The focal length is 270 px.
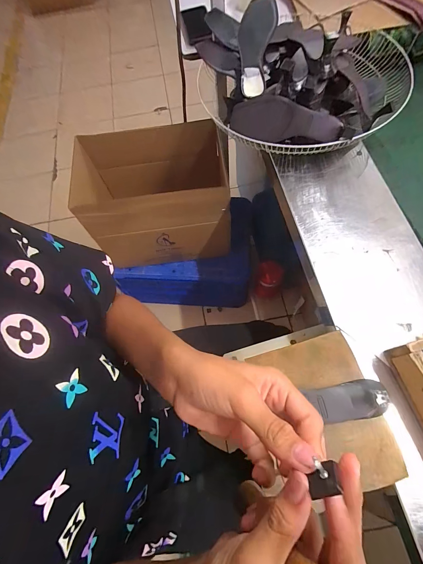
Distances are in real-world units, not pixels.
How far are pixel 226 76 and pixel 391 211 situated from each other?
1.525 feet

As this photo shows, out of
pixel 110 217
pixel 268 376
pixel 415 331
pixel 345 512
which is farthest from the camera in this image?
pixel 110 217

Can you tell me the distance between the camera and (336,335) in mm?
395

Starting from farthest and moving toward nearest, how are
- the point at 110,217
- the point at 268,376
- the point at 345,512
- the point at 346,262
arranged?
the point at 110,217 → the point at 346,262 → the point at 268,376 → the point at 345,512

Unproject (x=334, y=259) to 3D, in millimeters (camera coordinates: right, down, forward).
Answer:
(220, -41, 484)

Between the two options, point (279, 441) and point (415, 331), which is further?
point (415, 331)

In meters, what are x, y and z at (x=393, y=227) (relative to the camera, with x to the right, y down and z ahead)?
(0.326, -0.097, 0.486)

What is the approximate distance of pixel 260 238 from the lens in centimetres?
113.0

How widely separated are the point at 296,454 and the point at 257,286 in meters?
1.032

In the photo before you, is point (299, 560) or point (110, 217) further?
point (110, 217)

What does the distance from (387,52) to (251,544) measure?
2.969ft

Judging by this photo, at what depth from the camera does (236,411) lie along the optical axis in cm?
20.0

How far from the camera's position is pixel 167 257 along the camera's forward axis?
1026 mm

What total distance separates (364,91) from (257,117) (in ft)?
0.764

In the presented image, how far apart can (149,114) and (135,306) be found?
1963 mm

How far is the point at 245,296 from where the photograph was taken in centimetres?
122.2

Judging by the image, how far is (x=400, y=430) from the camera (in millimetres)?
359

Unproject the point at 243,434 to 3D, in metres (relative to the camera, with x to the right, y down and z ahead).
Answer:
(0.028, 0.130, 0.232)

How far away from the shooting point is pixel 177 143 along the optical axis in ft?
3.010

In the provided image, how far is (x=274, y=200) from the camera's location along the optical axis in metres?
1.056

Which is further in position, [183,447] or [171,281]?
[171,281]

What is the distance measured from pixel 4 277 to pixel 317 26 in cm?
78.2

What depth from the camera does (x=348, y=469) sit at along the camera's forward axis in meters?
0.167
